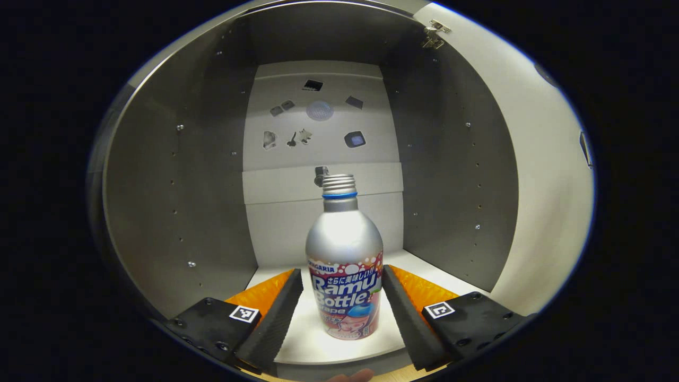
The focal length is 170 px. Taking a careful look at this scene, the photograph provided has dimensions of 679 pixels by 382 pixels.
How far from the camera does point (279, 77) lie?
13.19 inches

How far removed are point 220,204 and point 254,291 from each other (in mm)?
188

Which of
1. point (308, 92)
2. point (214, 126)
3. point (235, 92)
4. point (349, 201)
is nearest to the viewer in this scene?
point (349, 201)

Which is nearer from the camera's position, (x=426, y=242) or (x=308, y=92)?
(x=426, y=242)

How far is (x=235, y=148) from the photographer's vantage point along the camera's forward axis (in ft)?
0.935

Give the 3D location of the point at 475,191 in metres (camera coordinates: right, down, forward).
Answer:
(0.184, -0.001, 0.173)

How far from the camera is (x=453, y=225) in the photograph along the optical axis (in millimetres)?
214

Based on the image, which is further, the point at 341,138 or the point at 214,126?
the point at 341,138

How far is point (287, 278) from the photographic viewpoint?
0.391 feet

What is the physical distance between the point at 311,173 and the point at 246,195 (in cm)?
14.7

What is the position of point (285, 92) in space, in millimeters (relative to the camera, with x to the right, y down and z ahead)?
(-132, -284, 340)

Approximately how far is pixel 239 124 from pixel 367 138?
0.954ft

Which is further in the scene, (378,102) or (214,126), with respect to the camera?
(378,102)

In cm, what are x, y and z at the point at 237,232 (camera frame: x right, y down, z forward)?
(-18.2, 8.2, 26.2)

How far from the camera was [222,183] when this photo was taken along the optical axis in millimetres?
230

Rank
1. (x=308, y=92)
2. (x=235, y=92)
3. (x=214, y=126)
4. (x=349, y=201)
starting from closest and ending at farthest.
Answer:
(x=349, y=201) < (x=214, y=126) < (x=235, y=92) < (x=308, y=92)

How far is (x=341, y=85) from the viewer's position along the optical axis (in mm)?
365

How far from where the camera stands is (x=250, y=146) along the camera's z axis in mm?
324

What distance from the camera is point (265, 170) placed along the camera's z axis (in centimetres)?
32.6

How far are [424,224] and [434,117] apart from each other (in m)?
0.224

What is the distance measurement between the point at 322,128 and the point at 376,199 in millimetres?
216

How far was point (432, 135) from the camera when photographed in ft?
0.810

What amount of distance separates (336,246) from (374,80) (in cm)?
50.1
